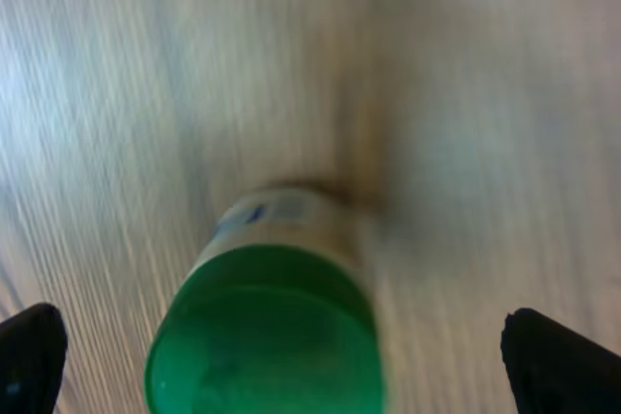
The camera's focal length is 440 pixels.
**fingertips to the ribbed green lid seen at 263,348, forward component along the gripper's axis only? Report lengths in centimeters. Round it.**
1

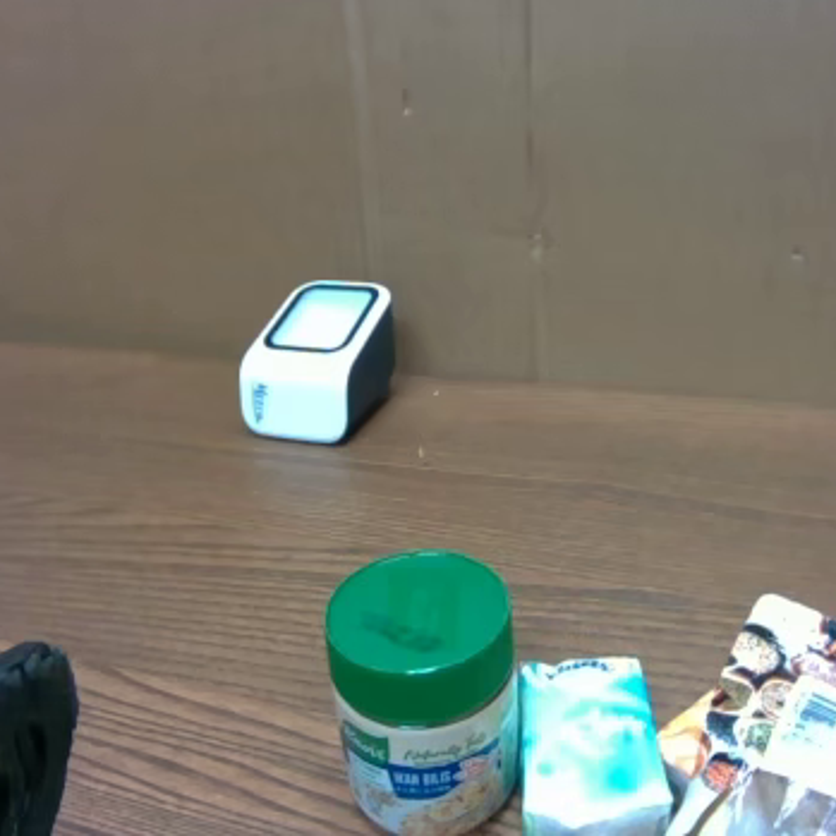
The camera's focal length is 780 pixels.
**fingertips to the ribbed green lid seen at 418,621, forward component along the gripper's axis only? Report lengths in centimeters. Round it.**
14

